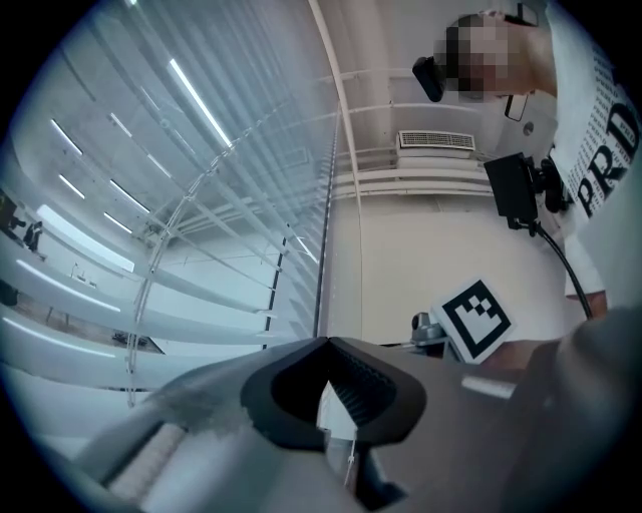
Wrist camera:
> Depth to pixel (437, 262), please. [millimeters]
1734 millimeters
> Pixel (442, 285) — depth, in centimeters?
160.4 centimeters
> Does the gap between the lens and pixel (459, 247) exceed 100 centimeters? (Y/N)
Y
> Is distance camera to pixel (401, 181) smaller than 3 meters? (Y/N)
Y
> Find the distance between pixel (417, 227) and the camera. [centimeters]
200.4 centimeters
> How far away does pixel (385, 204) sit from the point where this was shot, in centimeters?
230.1 centimeters
